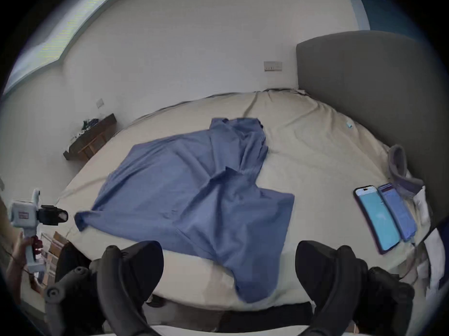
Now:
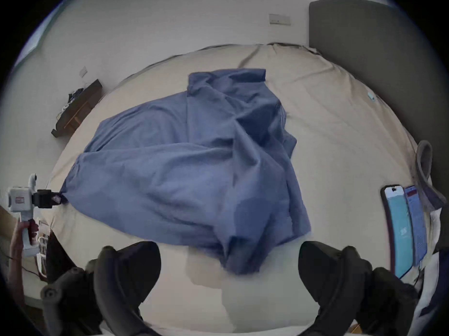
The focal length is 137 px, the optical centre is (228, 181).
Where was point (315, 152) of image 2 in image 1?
[299, 176]
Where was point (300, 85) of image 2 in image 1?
[290, 129]
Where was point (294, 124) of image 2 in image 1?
[285, 159]
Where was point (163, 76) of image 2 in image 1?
[179, 119]
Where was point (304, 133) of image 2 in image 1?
[292, 164]
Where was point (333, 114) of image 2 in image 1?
[314, 149]
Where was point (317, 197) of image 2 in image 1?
[302, 202]
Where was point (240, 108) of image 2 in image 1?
[248, 151]
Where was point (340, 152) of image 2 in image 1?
[318, 174]
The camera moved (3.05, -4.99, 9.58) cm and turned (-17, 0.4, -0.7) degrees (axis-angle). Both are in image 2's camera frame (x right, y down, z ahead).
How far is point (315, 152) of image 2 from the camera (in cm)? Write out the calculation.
In image 1: (299, 176)
Lens distortion: too large to triangulate
Estimated depth ≈ 17.8 cm
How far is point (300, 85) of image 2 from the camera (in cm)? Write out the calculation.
In image 1: (290, 129)
Lens distortion: too large to triangulate
Estimated depth ≈ 27.8 cm
